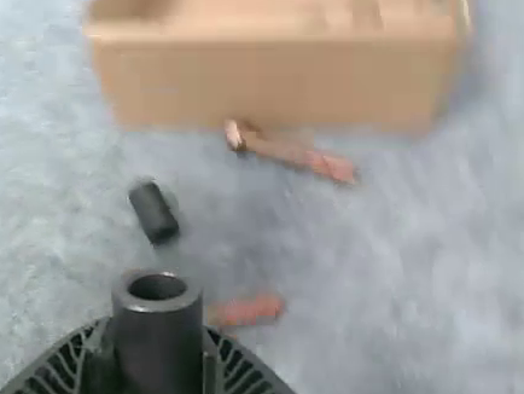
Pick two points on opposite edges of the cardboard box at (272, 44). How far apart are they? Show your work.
Physical size ≈ 18.5 cm
Edge pixels: (91, 44), (464, 44)
Size in the image = 464 − 91 = 373 px
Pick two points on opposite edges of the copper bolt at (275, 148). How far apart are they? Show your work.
Physical size ≈ 7.5 cm
Edge pixels: (224, 131), (354, 175)
Size in the image = √((354 − 224)² + (175 − 131)²) = 137 px
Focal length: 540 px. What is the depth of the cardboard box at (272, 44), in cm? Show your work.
Depth = focal length × physical size / size in the image = 540 × 18.5 / 373 = 26.8 cm
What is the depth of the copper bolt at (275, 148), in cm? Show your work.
Depth = focal length × physical size / size in the image = 540 × 7.5 / 137 = 29.6 cm
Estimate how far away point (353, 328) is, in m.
0.254
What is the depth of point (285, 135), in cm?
32.1
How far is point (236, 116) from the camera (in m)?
0.317
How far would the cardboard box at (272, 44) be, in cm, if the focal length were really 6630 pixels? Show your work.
Depth = focal length × physical size / size in the image = 6630 × 18.5 / 373 = 328.8 cm
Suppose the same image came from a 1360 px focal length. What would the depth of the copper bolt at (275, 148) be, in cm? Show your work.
Depth = focal length × physical size / size in the image = 1360 × 7.5 / 137 = 74.5 cm
